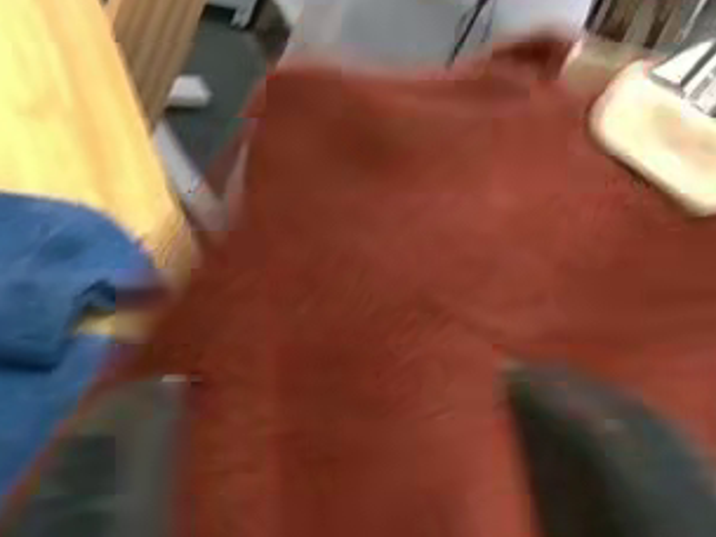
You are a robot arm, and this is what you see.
Looking through the camera, the point at (220, 415) is about 11.6 centimeters away.
The nearer to the camera, of the point at (163, 76) and the point at (561, 484), is the point at (561, 484).
Seen from the camera, the point at (246, 354) lies at a depth of 11.9 centimeters.
The depth of the point at (401, 309) is 12.5 centimeters.
Out of the point at (182, 406) and the point at (29, 180), the one further from the camera is the point at (29, 180).
